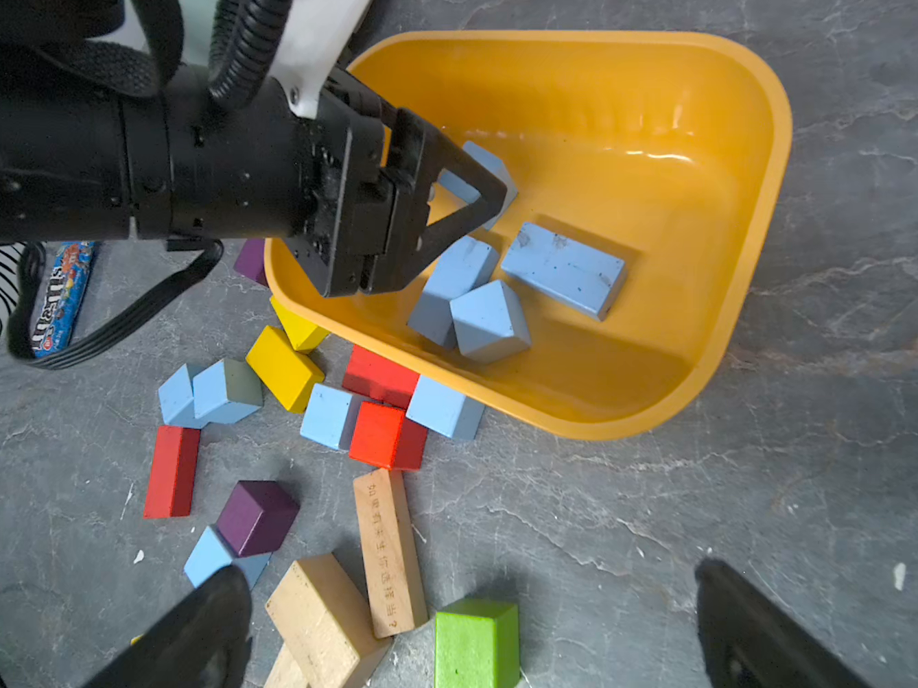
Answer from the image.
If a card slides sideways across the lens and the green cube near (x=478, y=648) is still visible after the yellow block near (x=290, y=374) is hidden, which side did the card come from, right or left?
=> Left
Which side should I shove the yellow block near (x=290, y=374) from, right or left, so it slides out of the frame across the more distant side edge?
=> Left
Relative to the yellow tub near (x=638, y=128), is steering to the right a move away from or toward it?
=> Toward
